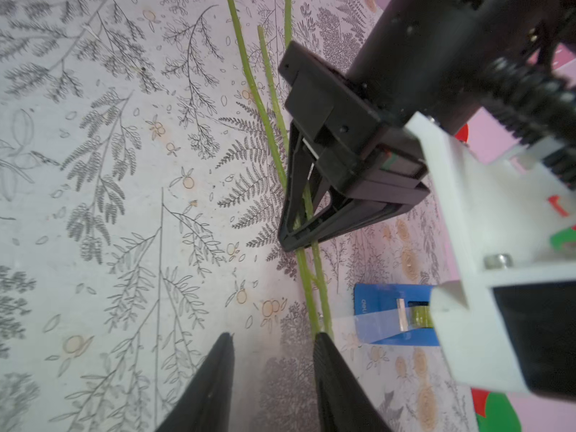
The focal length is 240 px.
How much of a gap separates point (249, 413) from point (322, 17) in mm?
447

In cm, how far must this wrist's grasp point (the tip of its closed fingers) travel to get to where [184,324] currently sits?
8.5

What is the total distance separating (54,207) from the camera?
0.414ft

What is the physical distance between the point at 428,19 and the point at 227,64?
0.616ft

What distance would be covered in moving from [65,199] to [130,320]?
7.4cm

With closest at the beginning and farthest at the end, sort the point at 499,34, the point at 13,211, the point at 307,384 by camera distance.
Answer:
the point at 499,34, the point at 13,211, the point at 307,384

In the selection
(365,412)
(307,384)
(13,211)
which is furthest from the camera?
(307,384)

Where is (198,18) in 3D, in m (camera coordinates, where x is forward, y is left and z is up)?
(0.217, 0.084, 0.172)

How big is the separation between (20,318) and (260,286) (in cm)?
13.5

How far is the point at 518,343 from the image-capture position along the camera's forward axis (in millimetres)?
79

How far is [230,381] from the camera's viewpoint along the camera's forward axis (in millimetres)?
92

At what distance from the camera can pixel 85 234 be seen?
13.2cm

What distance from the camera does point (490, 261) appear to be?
8.3 centimetres

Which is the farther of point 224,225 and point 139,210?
point 224,225

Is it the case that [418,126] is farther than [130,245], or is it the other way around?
[130,245]

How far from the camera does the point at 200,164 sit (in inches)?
7.27

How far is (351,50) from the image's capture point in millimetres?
383

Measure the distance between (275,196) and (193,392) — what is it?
170 mm

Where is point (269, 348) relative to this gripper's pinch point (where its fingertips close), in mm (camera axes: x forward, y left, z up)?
(88, 9, -44)

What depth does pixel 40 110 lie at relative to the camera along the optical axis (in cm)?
13.2

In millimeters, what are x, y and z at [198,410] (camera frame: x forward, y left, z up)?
(60, 23, -46)

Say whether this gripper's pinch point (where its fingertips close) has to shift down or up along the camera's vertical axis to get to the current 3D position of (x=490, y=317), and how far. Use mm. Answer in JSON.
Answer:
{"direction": "up", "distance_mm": 19}

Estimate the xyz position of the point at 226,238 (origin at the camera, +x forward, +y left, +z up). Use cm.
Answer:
(18.3, 4.8, -1.6)

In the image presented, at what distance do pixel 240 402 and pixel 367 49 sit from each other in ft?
0.669

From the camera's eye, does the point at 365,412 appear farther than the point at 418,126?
No

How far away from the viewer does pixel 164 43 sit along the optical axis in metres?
0.191

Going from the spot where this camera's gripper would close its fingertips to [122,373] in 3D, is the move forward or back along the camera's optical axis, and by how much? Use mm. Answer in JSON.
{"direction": "forward", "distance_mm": 33}
